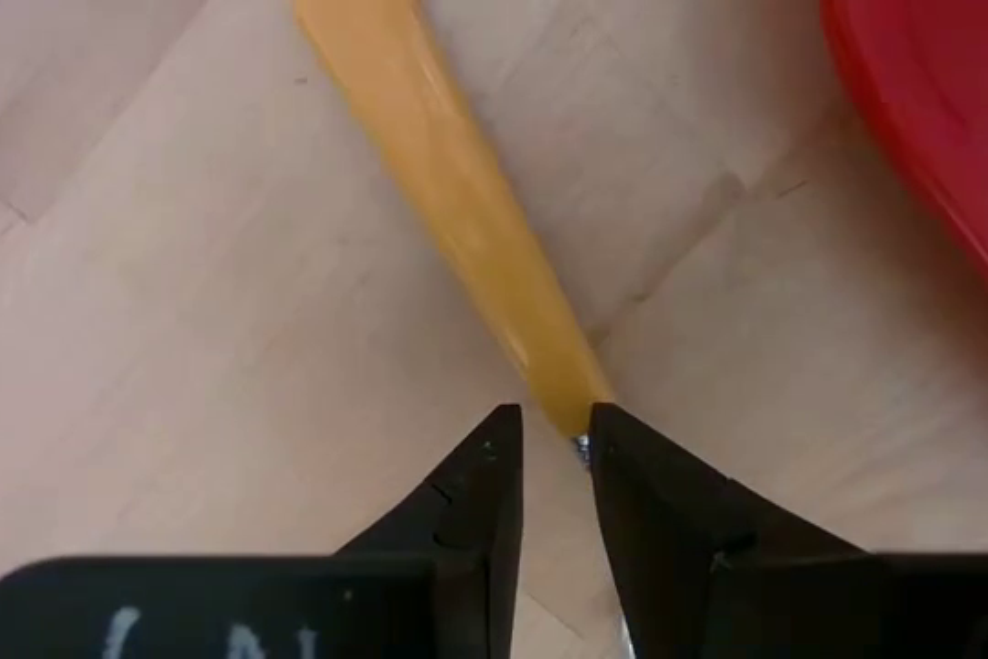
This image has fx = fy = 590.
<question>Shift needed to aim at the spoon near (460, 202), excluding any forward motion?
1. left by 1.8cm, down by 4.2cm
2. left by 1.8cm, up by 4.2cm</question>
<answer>2. left by 1.8cm, up by 4.2cm</answer>
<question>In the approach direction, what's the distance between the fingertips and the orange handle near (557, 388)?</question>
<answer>0.6cm</answer>
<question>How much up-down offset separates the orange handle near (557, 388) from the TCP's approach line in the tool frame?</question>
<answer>up by 0.7cm</answer>
